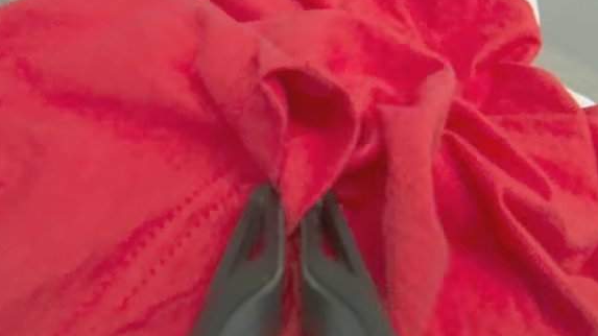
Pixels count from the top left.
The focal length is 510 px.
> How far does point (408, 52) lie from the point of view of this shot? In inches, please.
5.9 in
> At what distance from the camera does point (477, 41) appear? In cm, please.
22.1 cm
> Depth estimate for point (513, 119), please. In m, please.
0.183 m
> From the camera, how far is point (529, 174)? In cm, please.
15.7 cm
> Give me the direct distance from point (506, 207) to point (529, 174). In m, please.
0.015 m
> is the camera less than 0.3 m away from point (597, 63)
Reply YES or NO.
NO
